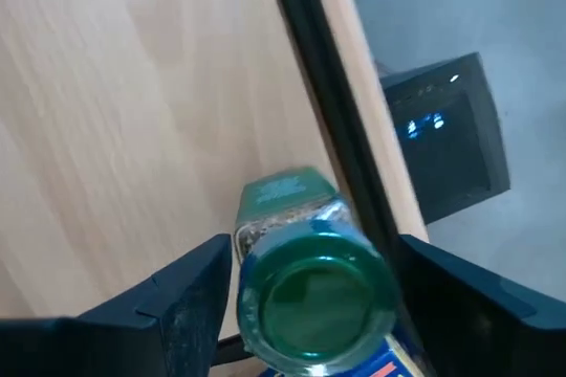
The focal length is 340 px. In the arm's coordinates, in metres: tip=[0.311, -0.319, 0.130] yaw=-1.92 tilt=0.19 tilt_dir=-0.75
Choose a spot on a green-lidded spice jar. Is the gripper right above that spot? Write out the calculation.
Green-lidded spice jar: at (317, 294)
Spot straight below the gripper: (315, 248)
Offset right in the image ≈ -0.004 m
Offset up in the image ≈ -0.004 m
Image right, in the arm's axes = (cos(yaw), sin(yaw)) = (cos(-1.92), sin(-1.92)) = (-0.342, -0.940)
Image up, in the arm's axes = (-sin(yaw), cos(yaw)) = (0.940, -0.342)
Move = offset right × image right + offset up × image up = -0.004 × (-0.342, -0.940) + (-0.004) × (0.940, -0.342) = (-0.002, 0.005) m
New position = tip + move = (0.311, -0.319) + (-0.002, 0.005) = (0.309, -0.314) m
Distance to move = √((-0.002)² + 0.005²) = 0.005 m
Lined up (within 0.02 m)? 0.005 < 0.02, so yes
